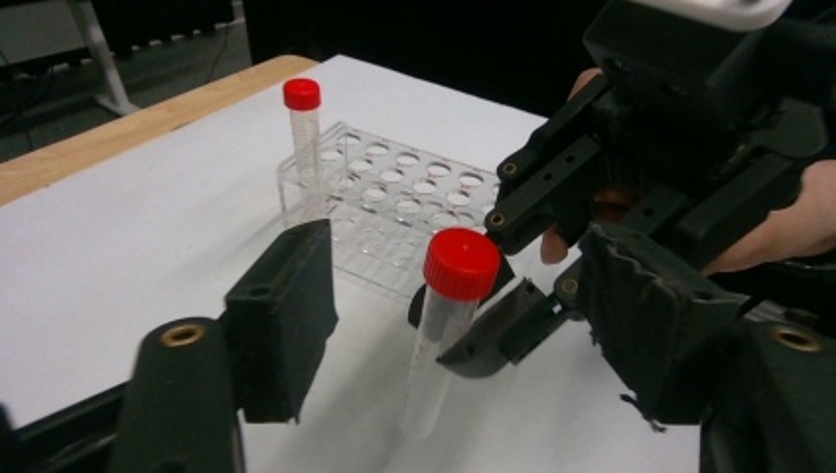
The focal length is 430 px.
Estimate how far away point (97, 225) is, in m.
0.322
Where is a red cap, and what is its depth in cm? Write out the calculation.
Location: (462, 255)
Endpoints: (426, 255), (495, 273)
Size in the image = √((495 − 426)² + (273 − 255)²) = 71 px
True size ≈ 2.0 cm
Depth = focal length × true size / size in the image = 430 × 2.0 / 71 = 12.1 cm
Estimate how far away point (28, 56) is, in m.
1.351
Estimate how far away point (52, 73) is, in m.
1.755
